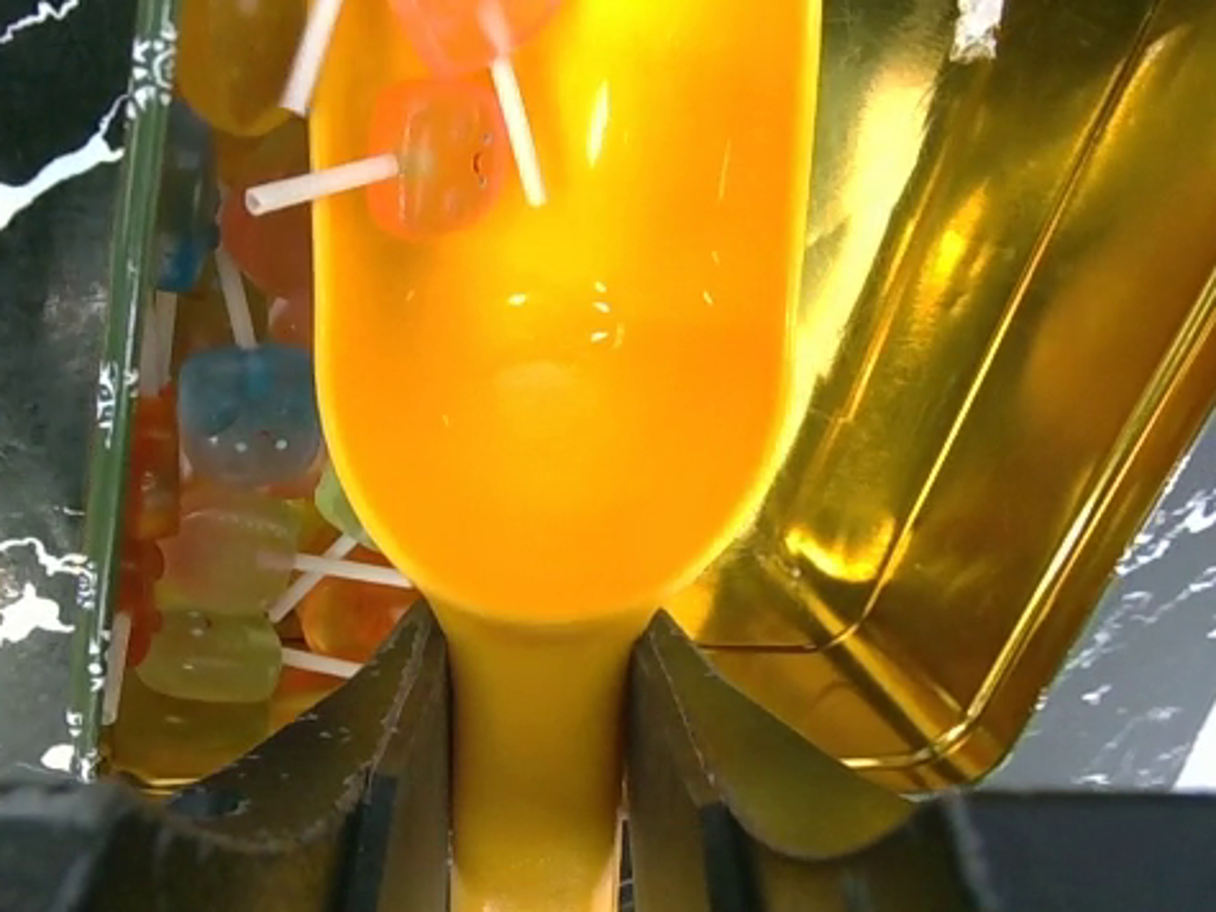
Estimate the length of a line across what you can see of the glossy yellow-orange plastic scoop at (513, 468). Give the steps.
True size ≈ 5.0 cm
Edge pixels: (335, 456), (764, 486)
Size in pixels = sqrt((764 - 335)^2 + (486 - 456)^2) = 430 px
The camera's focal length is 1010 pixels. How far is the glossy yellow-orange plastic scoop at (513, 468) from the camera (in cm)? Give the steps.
Distance from the camera = focal length * true size / size in pixels = 1010 * 5.0 / 430 = 11.7 cm
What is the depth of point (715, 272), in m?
0.117
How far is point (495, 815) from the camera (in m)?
0.121
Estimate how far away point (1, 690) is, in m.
0.169
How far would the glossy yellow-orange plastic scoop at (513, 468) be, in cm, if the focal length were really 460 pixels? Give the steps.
Distance from the camera = focal length * true size / size in pixels = 460 * 5.0 / 430 = 5.3 cm
